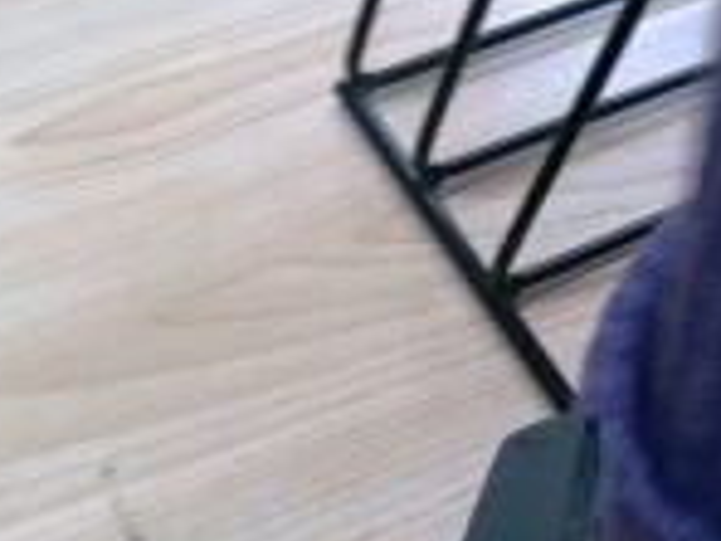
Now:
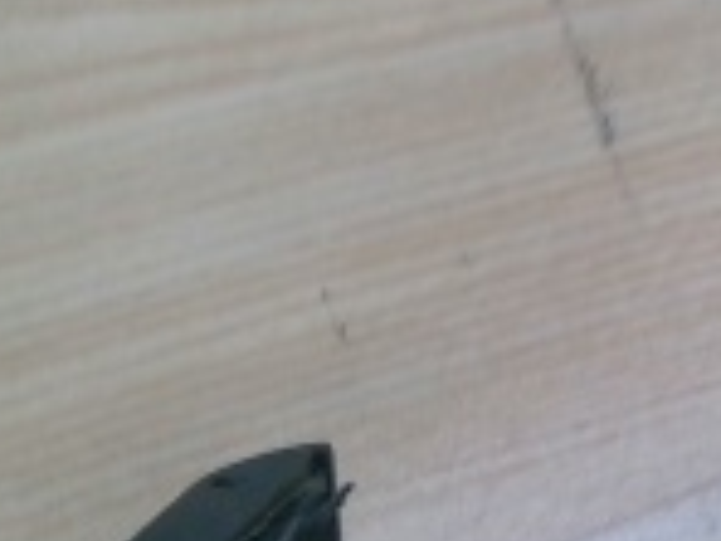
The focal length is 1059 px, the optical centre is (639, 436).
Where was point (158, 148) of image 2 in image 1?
out of view
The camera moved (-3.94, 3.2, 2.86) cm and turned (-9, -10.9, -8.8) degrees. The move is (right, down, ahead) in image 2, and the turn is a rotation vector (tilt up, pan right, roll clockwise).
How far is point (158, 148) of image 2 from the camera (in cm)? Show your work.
Same point in image 1: out of view, so can't triangulate
Depth by eye ≈ 14.8 cm
